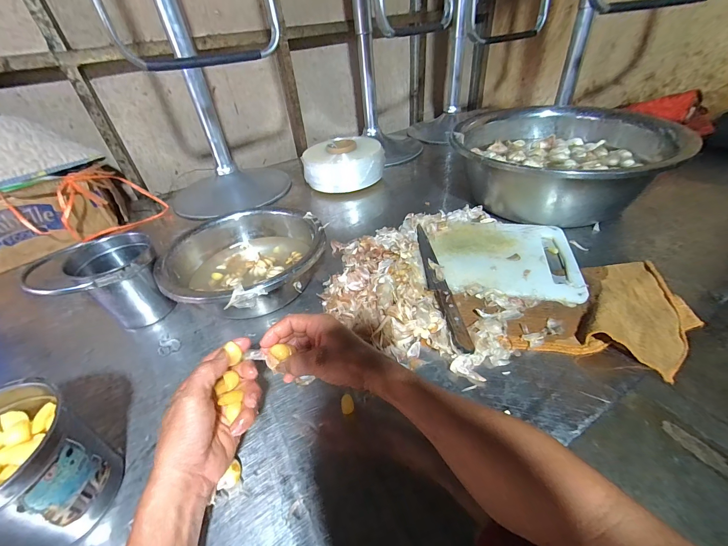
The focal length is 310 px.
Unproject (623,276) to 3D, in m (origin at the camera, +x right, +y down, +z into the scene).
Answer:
(0.455, 0.006, 0.540)

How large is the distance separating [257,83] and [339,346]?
1.14 meters

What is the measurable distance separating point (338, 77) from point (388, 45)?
274 millimetres

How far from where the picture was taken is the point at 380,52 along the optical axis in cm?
132.3

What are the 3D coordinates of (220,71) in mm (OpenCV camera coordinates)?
(-487, -685, 1044)

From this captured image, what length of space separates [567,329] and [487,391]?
17.1 centimetres

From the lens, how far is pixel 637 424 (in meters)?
1.12

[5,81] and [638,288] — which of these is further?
[5,81]

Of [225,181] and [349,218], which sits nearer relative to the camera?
[349,218]

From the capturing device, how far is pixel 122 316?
0.55 m

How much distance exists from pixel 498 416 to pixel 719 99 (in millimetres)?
1221

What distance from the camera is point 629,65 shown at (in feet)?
3.35

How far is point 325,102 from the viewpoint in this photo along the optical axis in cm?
127.6

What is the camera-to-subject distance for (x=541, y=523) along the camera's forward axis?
26.9cm

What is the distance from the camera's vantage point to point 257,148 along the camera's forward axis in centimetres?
123.1

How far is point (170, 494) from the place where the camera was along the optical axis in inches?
10.69

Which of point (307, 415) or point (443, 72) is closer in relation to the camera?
point (307, 415)

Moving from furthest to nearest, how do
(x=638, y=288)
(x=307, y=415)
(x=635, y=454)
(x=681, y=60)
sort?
(x=635, y=454) → (x=681, y=60) → (x=638, y=288) → (x=307, y=415)

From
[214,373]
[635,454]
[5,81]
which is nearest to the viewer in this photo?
[214,373]

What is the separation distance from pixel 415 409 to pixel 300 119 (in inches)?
46.35

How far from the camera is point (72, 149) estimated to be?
81.8cm

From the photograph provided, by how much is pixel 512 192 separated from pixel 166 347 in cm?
75.5

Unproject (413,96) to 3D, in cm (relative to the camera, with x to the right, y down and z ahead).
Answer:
(23.2, -83.2, 144.8)
